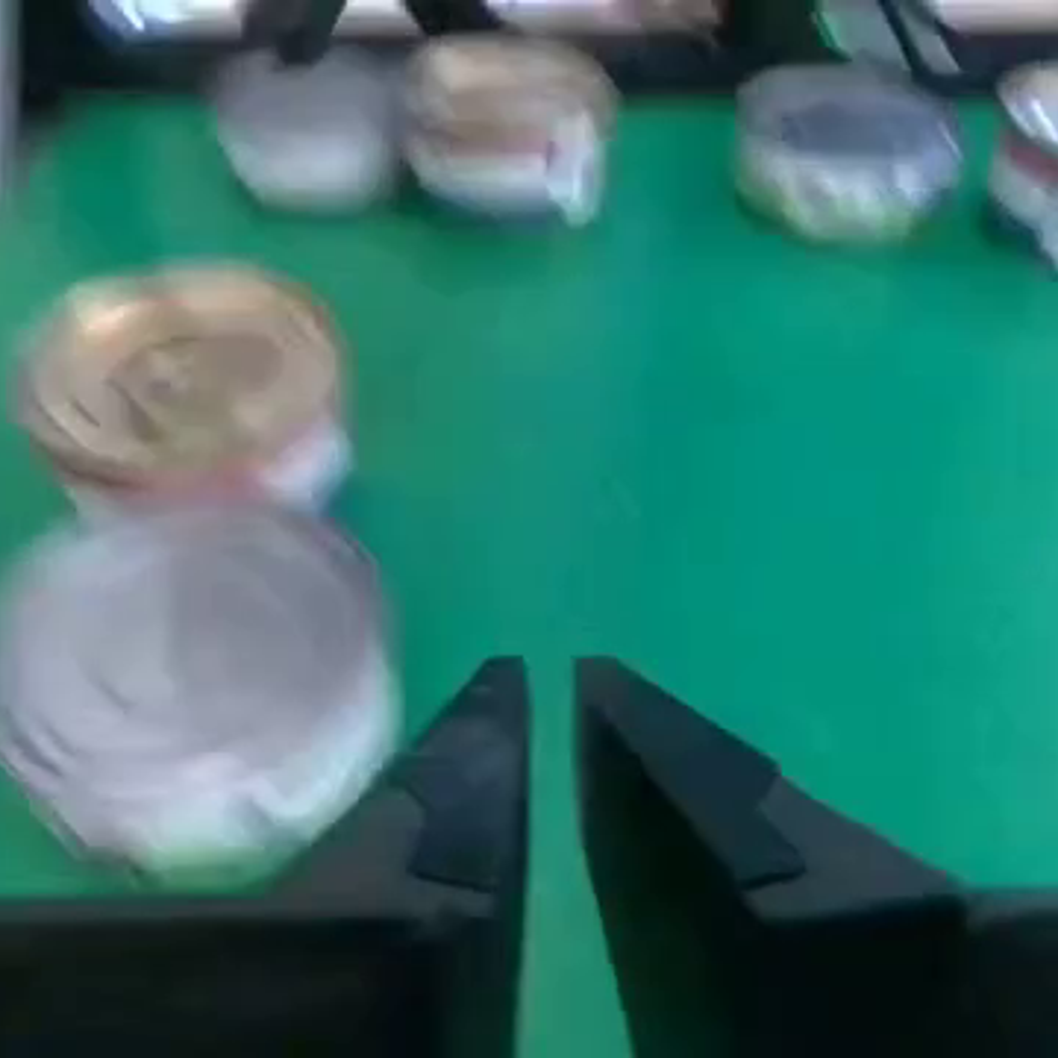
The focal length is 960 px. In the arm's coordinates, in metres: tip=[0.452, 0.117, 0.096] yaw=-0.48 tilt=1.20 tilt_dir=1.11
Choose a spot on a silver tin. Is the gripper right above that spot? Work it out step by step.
Silver tin: pixel (189, 703)
Where the gripper would land: (546, 1028)
Offset right in the image ≈ -0.071 m
Offset up in the image ≈ 0.053 m
Image right, in the arm's axes = (cos(yaw), sin(yaw)) = (cos(-0.48), sin(-0.48)) = (0.887, -0.462)
Image up, in the arm's axes = (-sin(yaw), cos(yaw)) = (0.462, 0.887)
Move = offset right × image right + offset up × image up = -0.071 × (0.887, -0.462) + 0.053 × (0.462, 0.887) = (-0.038, 0.080) m
Goal = tip + move = (0.452, 0.117) + (-0.038, 0.080) = (0.414, 0.197) m
Distance to move = √((-0.038)² + 0.080²) = 0.089 m
Lined up (within 0.02 m)? 0.089 ≥ 0.02, so no
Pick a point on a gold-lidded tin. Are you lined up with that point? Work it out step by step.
Gold-lidded tin: pixel (180, 368)
Where the gripper would land: (546, 1028)
Offset right in the image ≈ -0.091 m
Offset up in the image ≈ 0.153 m
Image right, in the arm's axes = (cos(yaw), sin(yaw)) = (cos(-0.48), sin(-0.48)) = (0.887, -0.462)
Image up, in the arm's axes = (-sin(yaw), cos(yaw)) = (0.462, 0.887)
Move = offset right × image right + offset up × image up = -0.091 × (0.887, -0.462) + 0.153 × (0.462, 0.887) = (-0.010, 0.178) m
Goal = tip + move = (0.452, 0.117) + (-0.010, 0.178) = (0.442, 0.295) m
Distance to move = √((-0.010)² + 0.178²) = 0.178 m
Lined up (within 0.02 m)? 0.178 ≥ 0.02, so no
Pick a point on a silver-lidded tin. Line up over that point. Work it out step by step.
Silver-lidded tin: pixel (847, 166)
Where the gripper would land: (546, 1028)
Offset right in the image ≈ 0.130 m
Offset up in the image ≈ 0.292 m
Image right, in the arm's axes = (cos(yaw), sin(yaw)) = (cos(-0.48), sin(-0.48)) = (0.887, -0.462)
Image up, in the arm's axes = (-sin(yaw), cos(yaw)) = (0.462, 0.887)
Move = offset right × image right + offset up × image up = 0.130 × (0.887, -0.462) + 0.292 × (0.462, 0.887) = (0.250, 0.199) m
Goal = tip + move = (0.452, 0.117) + (0.250, 0.199) = (0.702, 0.316) m
Distance to move = √(0.250² + 0.199²) = 0.320 m
Lined up before moving (within 0.02 m)? 0.320 ≥ 0.02, so no
